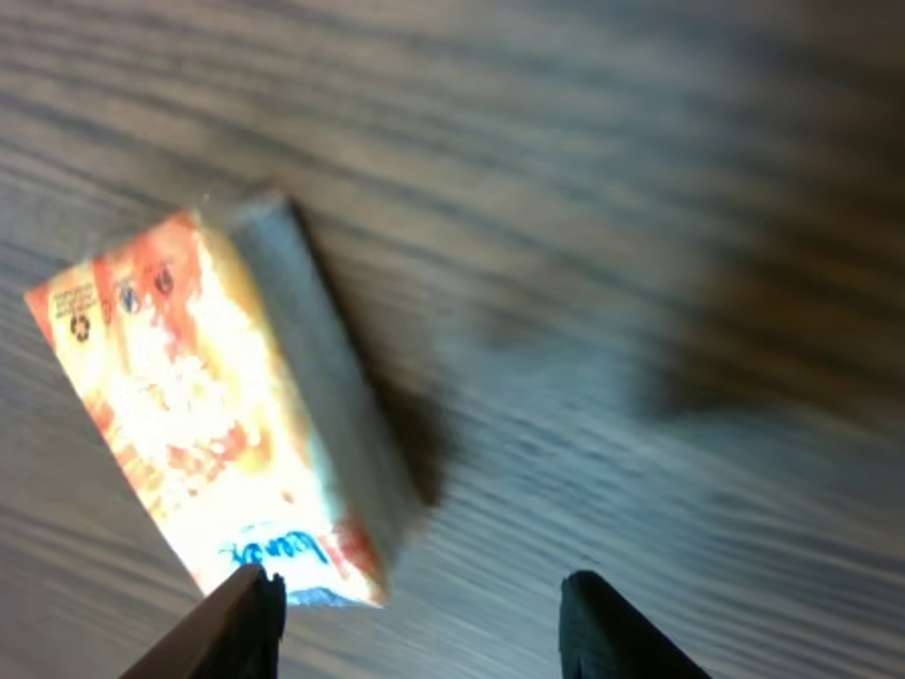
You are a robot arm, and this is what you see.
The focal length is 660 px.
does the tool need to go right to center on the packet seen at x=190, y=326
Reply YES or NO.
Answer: NO.
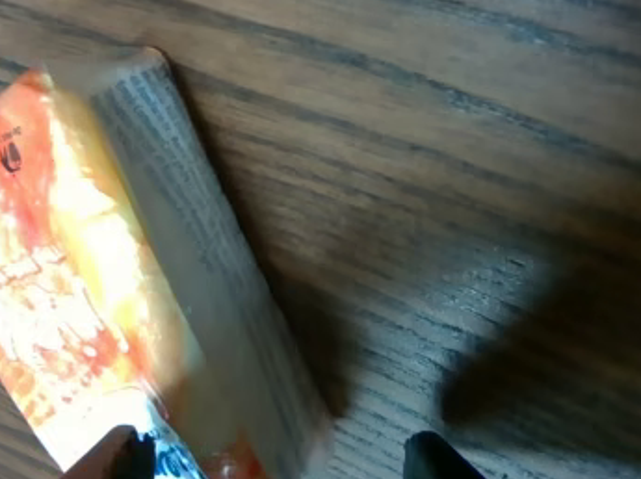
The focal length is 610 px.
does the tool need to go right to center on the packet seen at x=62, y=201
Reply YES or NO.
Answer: NO.
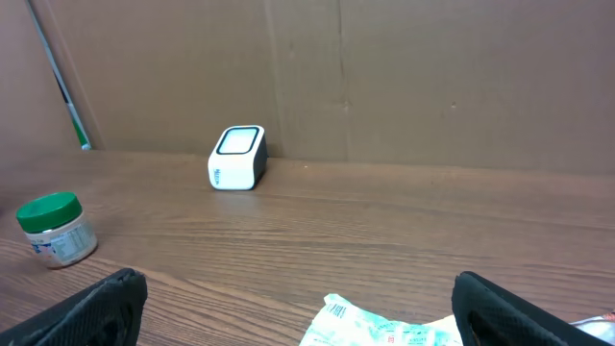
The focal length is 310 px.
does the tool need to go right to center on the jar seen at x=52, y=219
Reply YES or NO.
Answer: NO.
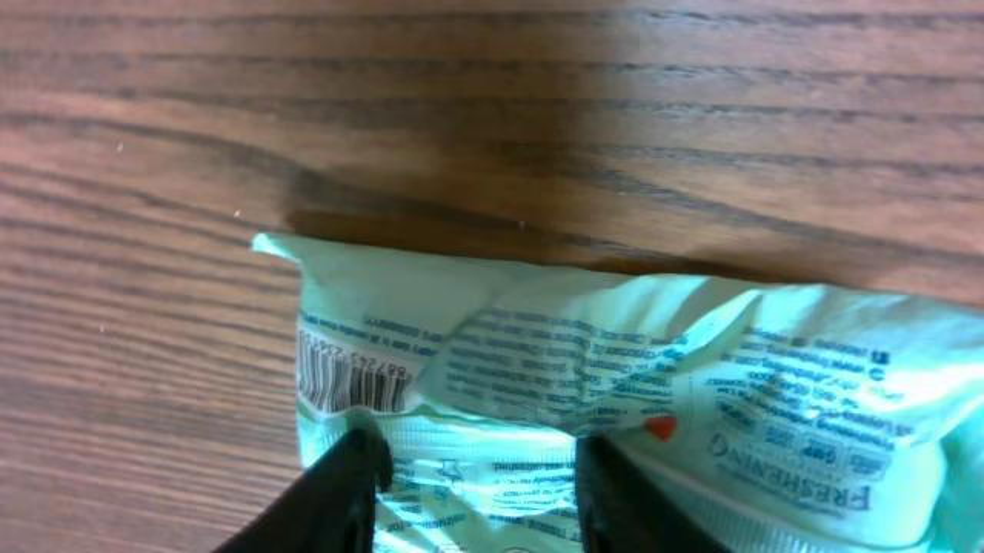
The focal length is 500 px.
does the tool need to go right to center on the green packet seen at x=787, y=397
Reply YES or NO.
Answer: YES.
